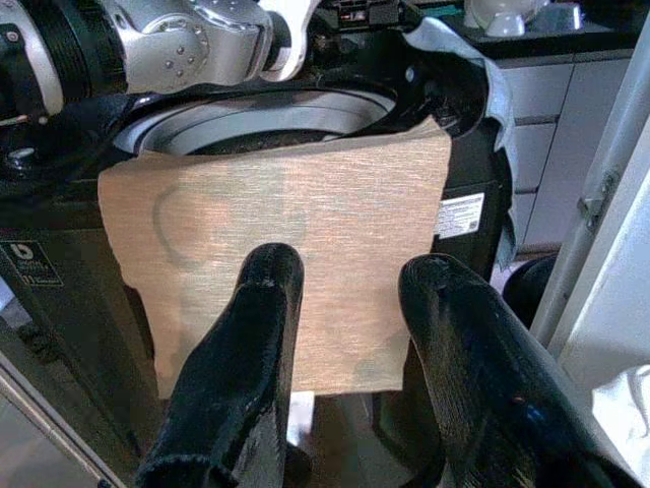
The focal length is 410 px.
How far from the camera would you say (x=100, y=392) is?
0.589m

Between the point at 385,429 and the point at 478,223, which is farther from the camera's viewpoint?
the point at 385,429

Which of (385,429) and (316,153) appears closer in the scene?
(316,153)

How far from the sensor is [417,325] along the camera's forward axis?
0.094m

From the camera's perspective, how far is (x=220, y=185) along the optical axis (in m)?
0.388

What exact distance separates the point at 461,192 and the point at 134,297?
37.3cm

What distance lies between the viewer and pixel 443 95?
442 mm

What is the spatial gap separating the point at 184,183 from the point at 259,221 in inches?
3.09

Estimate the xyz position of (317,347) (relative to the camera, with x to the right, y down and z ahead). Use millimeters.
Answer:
(1, 130, 477)

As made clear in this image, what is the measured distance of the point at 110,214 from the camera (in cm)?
39.8

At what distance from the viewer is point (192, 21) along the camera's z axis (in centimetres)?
24.9

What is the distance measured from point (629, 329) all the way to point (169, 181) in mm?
444

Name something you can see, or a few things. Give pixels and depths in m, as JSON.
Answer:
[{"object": "black washing machine", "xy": [61, 218], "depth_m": 0.415}]

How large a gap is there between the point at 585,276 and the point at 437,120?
208 mm

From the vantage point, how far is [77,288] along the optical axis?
1.536ft

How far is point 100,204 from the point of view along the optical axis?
15.54 inches

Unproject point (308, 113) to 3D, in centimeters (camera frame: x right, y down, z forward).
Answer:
(-1.6, -24.5, 81.7)

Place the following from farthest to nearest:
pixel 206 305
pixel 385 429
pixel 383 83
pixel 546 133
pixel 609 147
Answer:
1. pixel 546 133
2. pixel 385 429
3. pixel 383 83
4. pixel 206 305
5. pixel 609 147
